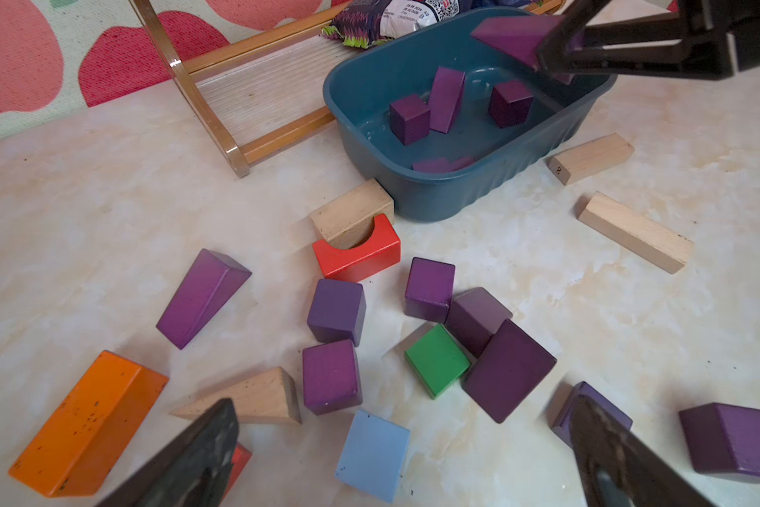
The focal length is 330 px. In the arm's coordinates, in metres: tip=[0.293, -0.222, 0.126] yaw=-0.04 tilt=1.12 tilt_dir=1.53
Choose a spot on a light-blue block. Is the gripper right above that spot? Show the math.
Light-blue block: pixel (377, 440)
Where the gripper would land: (400, 444)
Error right in the picture ≈ -0.012 m
Error up in the picture ≈ 0.002 m
Picture right, in the arm's axes = (cos(yaw), sin(yaw)) = (cos(-0.04), sin(-0.04)) = (0.999, -0.040)
Picture up, in the arm's axes = (-sin(yaw), cos(yaw)) = (0.040, 0.999)
Move = error right * picture right + error up * picture up = -0.012 * (0.999, -0.040) + 0.002 * (0.040, 0.999) = (-0.012, 0.002) m
Goal = tip + move = (0.293, -0.222) + (-0.012, 0.002) = (0.281, -0.220) m
Length of the move = sqrt((-0.012)^2 + 0.002^2) = 0.012 m
Lined up (within 0.02 m)? 0.012 < 0.02, so yes
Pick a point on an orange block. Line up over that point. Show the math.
Orange block: pixel (67, 460)
Where the gripper would land: (400, 444)
Error right in the picture ≈ -0.166 m
Error up in the picture ≈ -0.006 m
Picture right, in the arm's axes = (cos(yaw), sin(yaw)) = (cos(-0.04), sin(-0.04)) = (0.999, -0.040)
Picture up, in the arm's axes = (-sin(yaw), cos(yaw)) = (0.040, 0.999)
Move = error right * picture right + error up * picture up = -0.166 * (0.999, -0.040) + (-0.006) * (0.040, 0.999) = (-0.166, 0.001) m
Goal = tip + move = (0.293, -0.222) + (-0.166, 0.001) = (0.127, -0.221) m
Length of the move = sqrt((-0.166)^2 + 0.001^2) = 0.166 m
Lined up before the move (within 0.02 m)? 0.166 >= 0.02, so no
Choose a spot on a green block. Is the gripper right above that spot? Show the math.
Green block: pixel (439, 362)
Where the gripper would land: (400, 444)
Error right in the picture ≈ 0.023 m
Error up in the picture ≈ 0.041 m
Picture right, in the arm's axes = (cos(yaw), sin(yaw)) = (cos(-0.04), sin(-0.04)) = (0.999, -0.040)
Picture up, in the arm's axes = (-sin(yaw), cos(yaw)) = (0.040, 0.999)
Move = error right * picture right + error up * picture up = 0.023 * (0.999, -0.040) + 0.041 * (0.040, 0.999) = (0.025, 0.040) m
Goal = tip + move = (0.293, -0.222) + (0.025, 0.040) = (0.318, -0.182) m
Length of the move = sqrt(0.025^2 + 0.040^2) = 0.047 m
Lined up (within 0.02 m)? 0.047 >= 0.02, so no
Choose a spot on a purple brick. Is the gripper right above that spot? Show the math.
Purple brick: pixel (217, 275)
Where the gripper would land: (400, 444)
Error right in the picture ≈ -0.126 m
Error up in the picture ≈ 0.095 m
Picture right, in the arm's axes = (cos(yaw), sin(yaw)) = (cos(-0.04), sin(-0.04)) = (0.999, -0.040)
Picture up, in the arm's axes = (-sin(yaw), cos(yaw)) = (0.040, 0.999)
Move = error right * picture right + error up * picture up = -0.126 * (0.999, -0.040) + 0.095 * (0.040, 0.999) = (-0.122, 0.100) m
Goal = tip + move = (0.293, -0.222) + (-0.122, 0.100) = (0.171, -0.122) m
Length of the move = sqrt((-0.122)^2 + 0.100^2) = 0.158 m
Lined up (within 0.02 m)? 0.158 >= 0.02, so no
